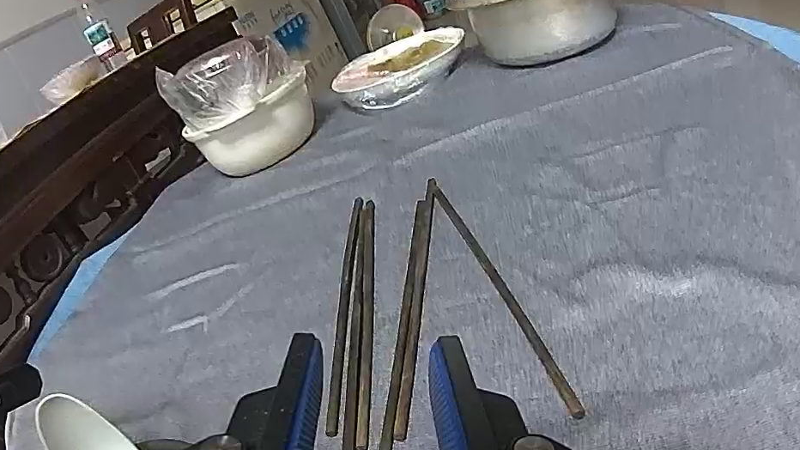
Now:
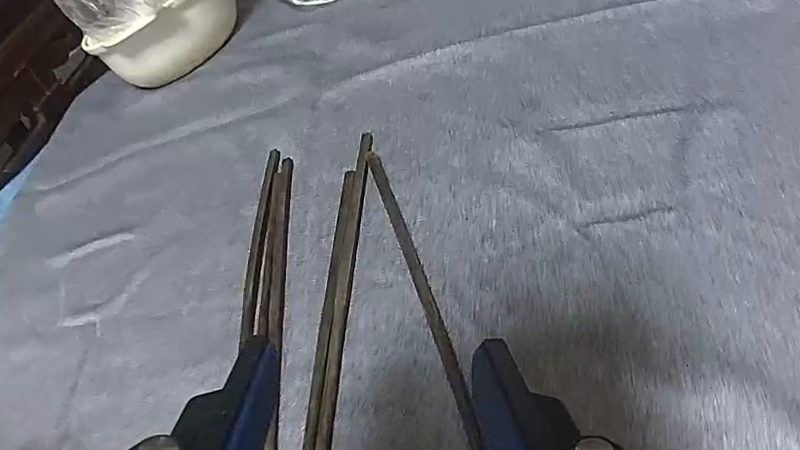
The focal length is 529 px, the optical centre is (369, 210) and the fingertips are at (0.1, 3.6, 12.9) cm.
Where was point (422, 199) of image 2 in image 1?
[476, 211]
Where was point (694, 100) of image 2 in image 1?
[671, 126]
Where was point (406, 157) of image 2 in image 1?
[462, 191]
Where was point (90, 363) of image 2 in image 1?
[196, 351]
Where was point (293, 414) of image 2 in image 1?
[385, 345]
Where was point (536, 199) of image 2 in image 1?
[559, 198]
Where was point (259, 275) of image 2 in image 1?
[353, 268]
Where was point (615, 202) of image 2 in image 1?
[615, 190]
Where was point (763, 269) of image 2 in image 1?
[727, 208]
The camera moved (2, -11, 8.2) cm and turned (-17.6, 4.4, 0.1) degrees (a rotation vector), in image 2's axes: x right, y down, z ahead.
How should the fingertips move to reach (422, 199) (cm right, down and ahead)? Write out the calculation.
In image 1: (476, 211)
Lens distortion: small
Corrected for the turn = (476, 211) rotated by (17.6, -4.4, -0.1) degrees = (438, 44)
Parallax in y = 44 - 199 = -155 px
Pixels from centre = 44 - 210 = -166 px
Depth = (focal length · move down - pixels from centre · move ahead) / parallax = (529 · (-11) - (-166) · 8.2) / (-155) = (-5819 - (-1361.2)) / (-155) = -4457.8 / (-155) = 28.8 cm
Right of the camera = (x - centre x) · depth / focal length = (422 - 369) · 28.8 / 529 = 2.9 cm
Down from the camera = (y - centre y) · depth / focal length = (199 - 210) · 28.8 / 529 = -0.6 cm
From the fingertips = (right, down, depth) - fingertips = (2.9, -0.6, 28.8) - (0.1, 3.6, 12.9) = (2.8, -4.2, 15.9) cm
Would closing now pinch that exact spot? no
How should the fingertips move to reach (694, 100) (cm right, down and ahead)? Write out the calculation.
In image 1: (671, 126)
Lens distortion: significant, but it mostly cancels in the depth
Corrected for the turn = (671, 126) rotated by (17.6, -4.4, -0.1) degrees = (646, -48)
Parallax in y = -48 - 100 = -148 px
Pixels from centre = -48 - 210 = -258 px
Depth = (focal length · move down - pixels from centre · move ahead) / parallax = (529 · (-11) - (-258) · 8.2) / (-148) = (-5819 - (-2115.6)) / (-148) = -3703.4 / (-148) = 25.0 cm
Right of the camera ≈ 18.1 cm
Down from the camera ≈ -6.2 cm
From the fingertips = (right, down, depth) - fingertips = (18.1, -6.2, 25.0) - (0.1, 3.6, 12.9) = (18.0, -9.8, 12.1) cm
Would closing now pinch that exact spot? no
